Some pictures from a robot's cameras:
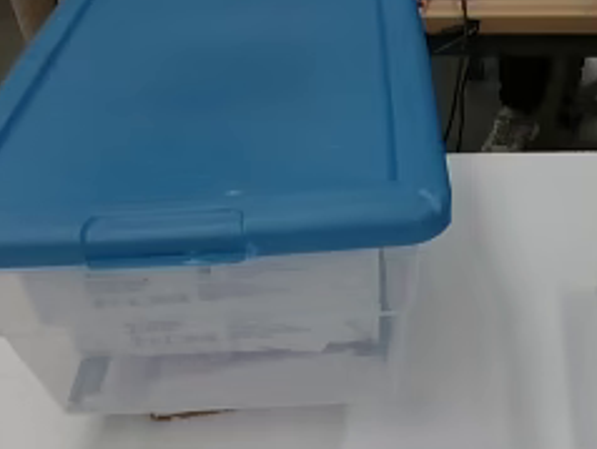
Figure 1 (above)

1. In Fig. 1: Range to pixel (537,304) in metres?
approximately 0.624 m
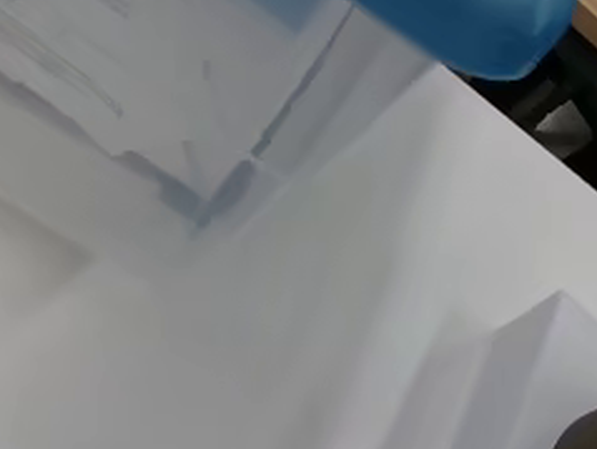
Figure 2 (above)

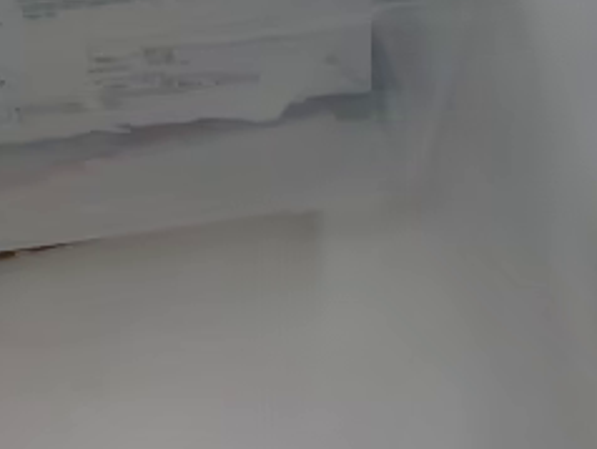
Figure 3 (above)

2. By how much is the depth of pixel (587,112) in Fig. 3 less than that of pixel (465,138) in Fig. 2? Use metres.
0.163 m
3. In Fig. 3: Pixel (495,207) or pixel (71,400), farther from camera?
pixel (495,207)
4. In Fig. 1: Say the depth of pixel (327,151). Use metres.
approximately 0.461 m
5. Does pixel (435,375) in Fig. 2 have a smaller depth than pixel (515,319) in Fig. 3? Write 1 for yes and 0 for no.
0
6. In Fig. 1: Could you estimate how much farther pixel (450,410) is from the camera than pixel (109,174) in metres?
approximately 0.095 m
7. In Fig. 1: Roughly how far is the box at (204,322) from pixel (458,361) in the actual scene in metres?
approximately 0.223 m
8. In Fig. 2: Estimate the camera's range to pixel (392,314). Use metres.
approximately 0.406 m
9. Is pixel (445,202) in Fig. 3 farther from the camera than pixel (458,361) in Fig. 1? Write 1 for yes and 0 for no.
0
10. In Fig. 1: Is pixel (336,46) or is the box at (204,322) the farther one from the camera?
pixel (336,46)
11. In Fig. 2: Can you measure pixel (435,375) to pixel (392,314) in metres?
approximately 0.038 m
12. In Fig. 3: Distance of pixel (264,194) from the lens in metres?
approximately 0.323 m
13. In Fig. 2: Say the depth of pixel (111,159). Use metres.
approximately 0.365 m
